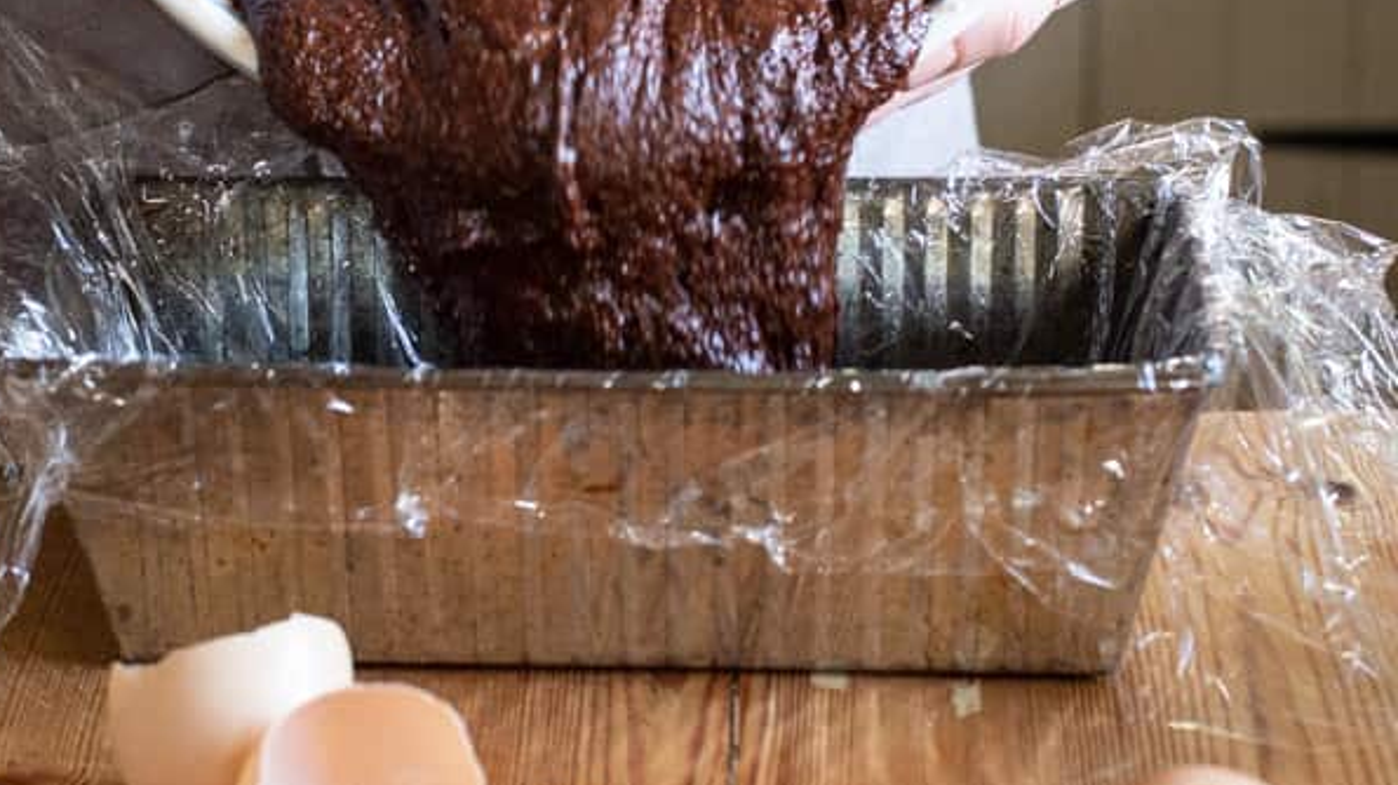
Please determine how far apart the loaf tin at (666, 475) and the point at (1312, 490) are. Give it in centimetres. 14.1
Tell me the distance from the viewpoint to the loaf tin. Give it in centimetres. 71.7
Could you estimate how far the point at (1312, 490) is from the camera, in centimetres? 76.5
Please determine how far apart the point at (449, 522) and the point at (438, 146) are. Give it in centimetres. 7.3
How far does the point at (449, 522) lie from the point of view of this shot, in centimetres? 72.8
